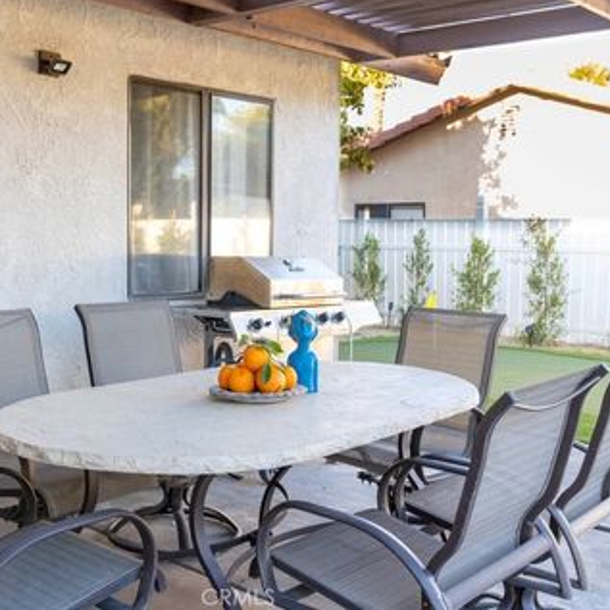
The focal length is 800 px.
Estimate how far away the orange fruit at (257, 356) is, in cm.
300.2
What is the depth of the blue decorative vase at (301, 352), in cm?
321.5
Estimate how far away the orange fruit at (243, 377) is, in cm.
299.3
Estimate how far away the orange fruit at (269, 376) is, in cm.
297.5
